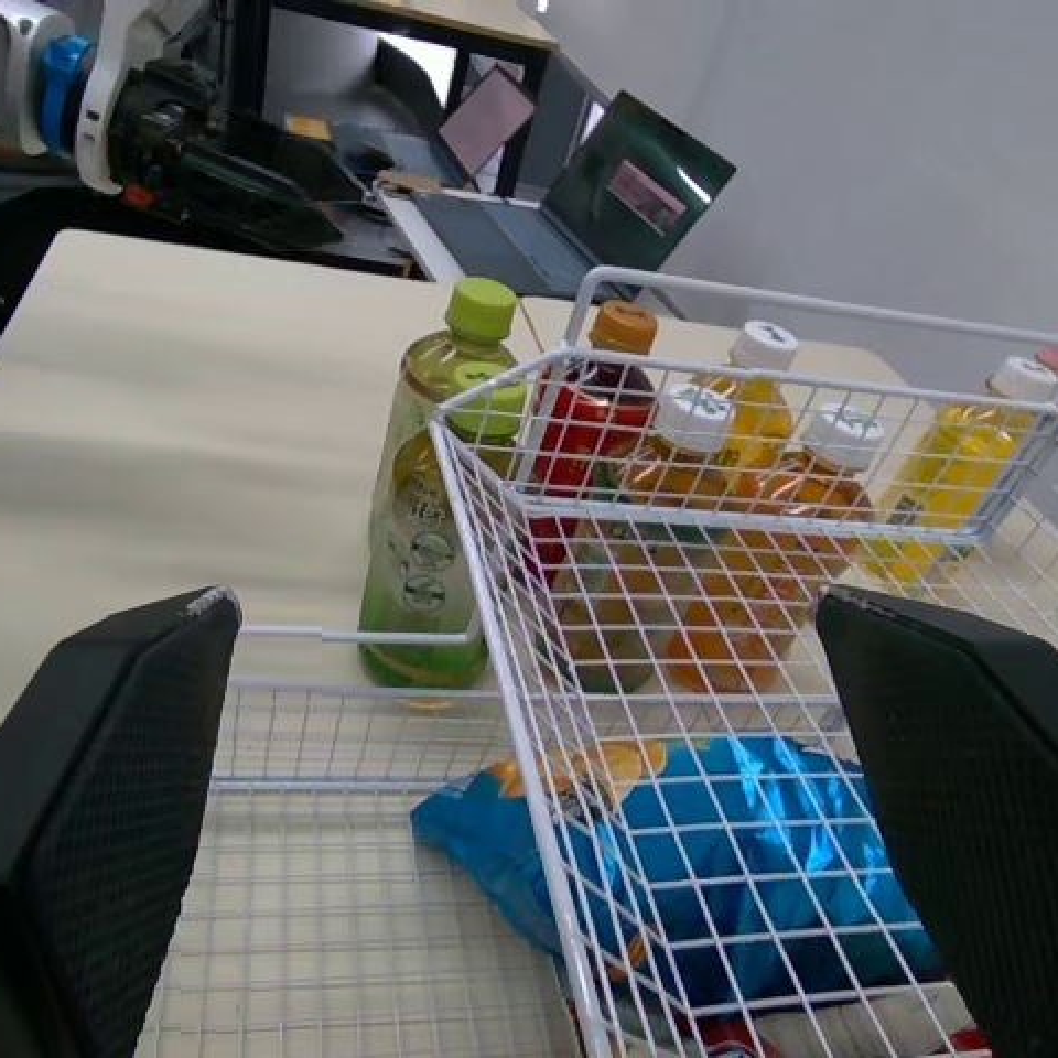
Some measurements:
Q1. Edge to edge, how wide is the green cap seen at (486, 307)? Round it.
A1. 0.02 metres

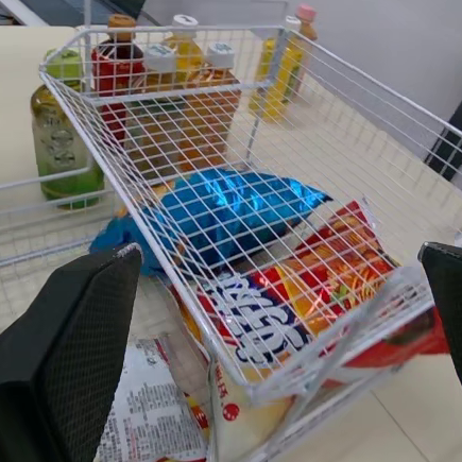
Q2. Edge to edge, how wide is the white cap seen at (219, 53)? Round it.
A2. 0.03 metres

